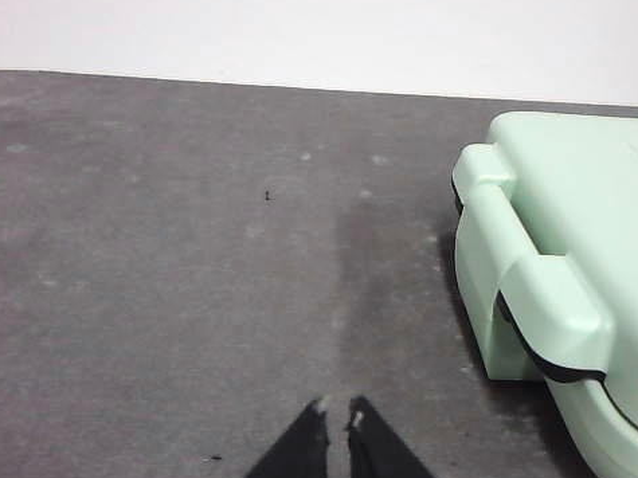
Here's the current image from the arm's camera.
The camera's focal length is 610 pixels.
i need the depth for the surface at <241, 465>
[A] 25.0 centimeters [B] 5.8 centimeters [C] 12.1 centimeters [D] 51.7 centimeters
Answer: [A]
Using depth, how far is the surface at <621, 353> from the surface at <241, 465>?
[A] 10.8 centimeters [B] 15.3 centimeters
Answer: [B]
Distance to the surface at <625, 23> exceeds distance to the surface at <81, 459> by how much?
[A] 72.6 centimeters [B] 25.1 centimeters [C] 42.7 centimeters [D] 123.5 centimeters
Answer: [C]
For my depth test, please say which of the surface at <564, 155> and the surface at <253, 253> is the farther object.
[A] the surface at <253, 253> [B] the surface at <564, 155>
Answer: [A]
